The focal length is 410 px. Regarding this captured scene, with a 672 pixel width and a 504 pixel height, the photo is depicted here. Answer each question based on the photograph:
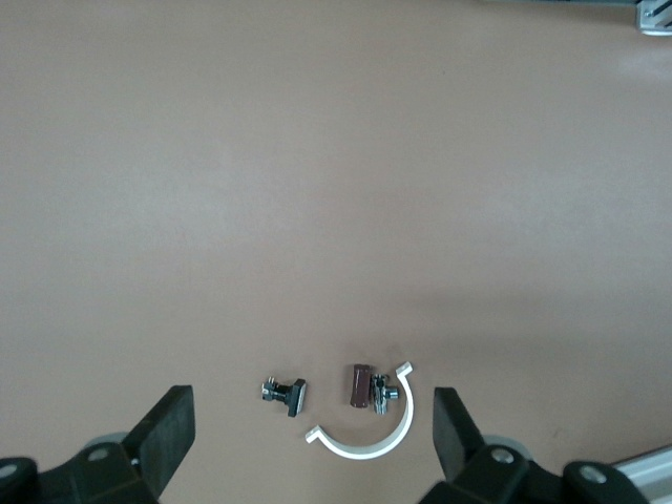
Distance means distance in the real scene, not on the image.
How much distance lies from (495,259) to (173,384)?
539mm

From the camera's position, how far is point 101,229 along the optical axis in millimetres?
619

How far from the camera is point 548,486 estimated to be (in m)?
0.100

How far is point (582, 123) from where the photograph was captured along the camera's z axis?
2.094 ft

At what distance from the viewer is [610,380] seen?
65.4 centimetres

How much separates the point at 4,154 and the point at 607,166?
3.061 feet

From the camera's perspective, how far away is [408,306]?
638 millimetres

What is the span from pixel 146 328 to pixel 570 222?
2.251 feet

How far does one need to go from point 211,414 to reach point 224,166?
0.385 m

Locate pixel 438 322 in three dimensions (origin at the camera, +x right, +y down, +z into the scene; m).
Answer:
(0.156, 0.104, 0.640)

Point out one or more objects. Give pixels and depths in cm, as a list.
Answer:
- white curved strip (369, 454): 62.8 cm

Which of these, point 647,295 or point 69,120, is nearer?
point 69,120

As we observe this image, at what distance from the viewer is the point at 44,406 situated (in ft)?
2.044

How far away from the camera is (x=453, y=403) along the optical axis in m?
0.132

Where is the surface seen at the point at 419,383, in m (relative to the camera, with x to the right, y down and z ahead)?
(0.127, 0.201, 0.641)

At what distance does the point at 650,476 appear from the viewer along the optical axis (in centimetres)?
63.1
